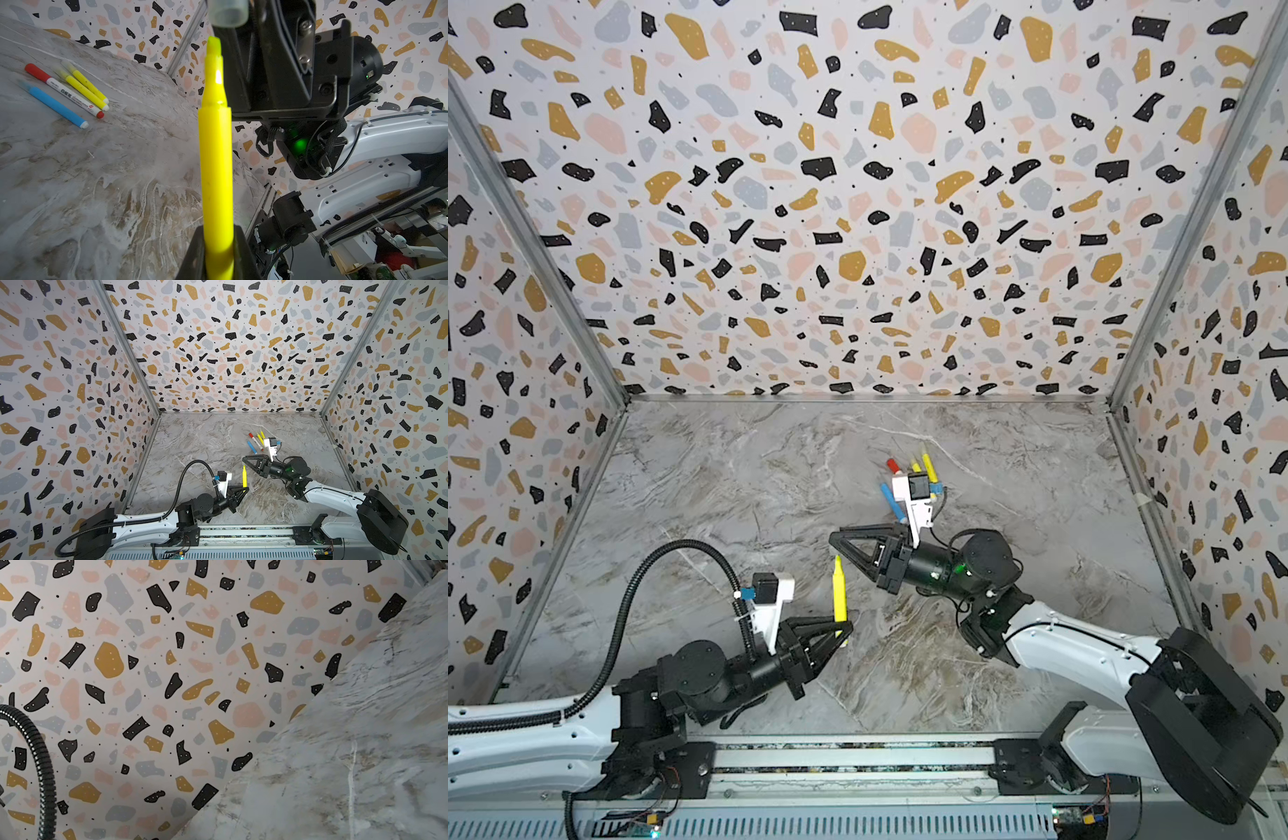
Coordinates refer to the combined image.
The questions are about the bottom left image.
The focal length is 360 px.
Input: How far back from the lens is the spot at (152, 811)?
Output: 72.3 cm
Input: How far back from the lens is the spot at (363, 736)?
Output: 56.2 cm
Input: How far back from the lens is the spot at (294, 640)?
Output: 76.2 cm
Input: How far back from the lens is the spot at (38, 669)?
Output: 61.7 cm
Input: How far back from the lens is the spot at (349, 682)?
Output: 67.4 cm
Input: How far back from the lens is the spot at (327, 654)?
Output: 78.6 cm
